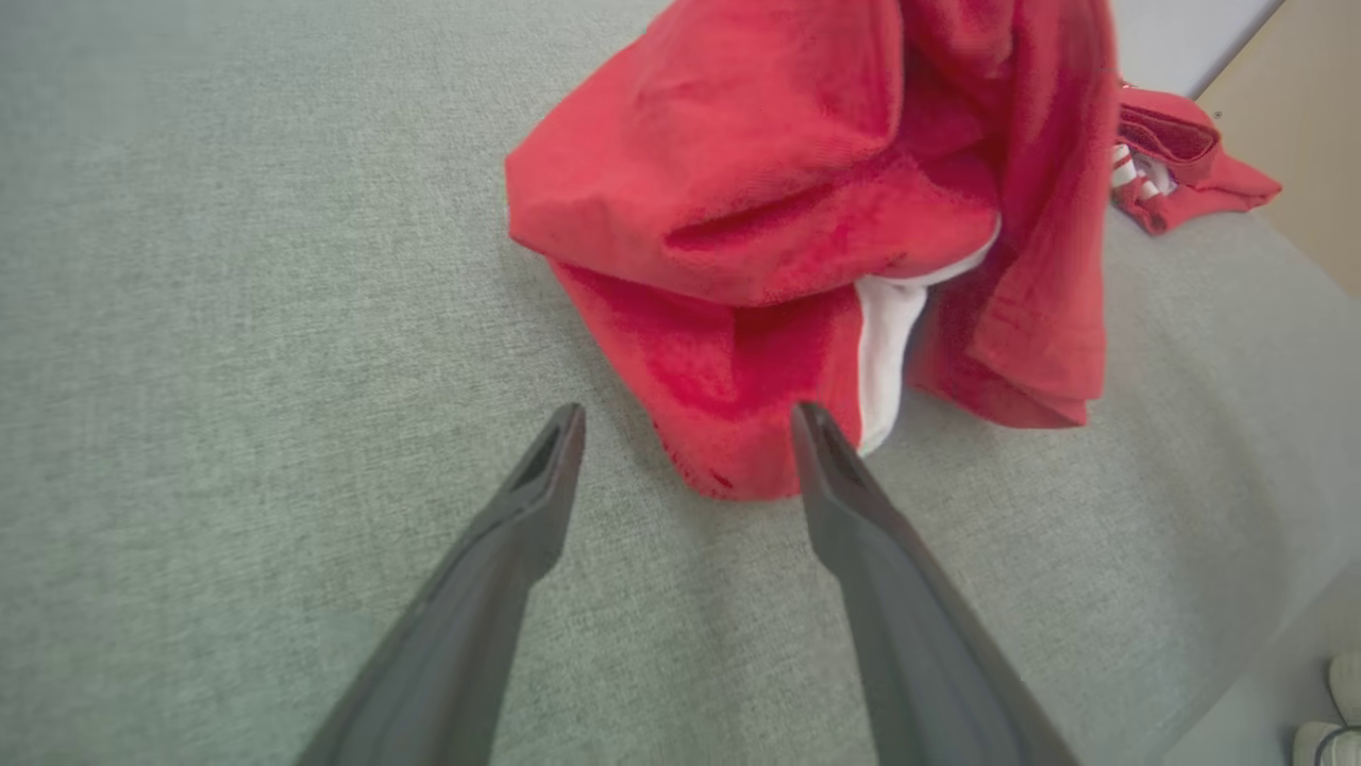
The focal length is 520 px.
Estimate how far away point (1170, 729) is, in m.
0.146
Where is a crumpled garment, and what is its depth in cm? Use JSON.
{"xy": [766, 192], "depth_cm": 9.5}
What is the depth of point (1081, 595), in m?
0.161
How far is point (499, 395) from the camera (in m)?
0.141
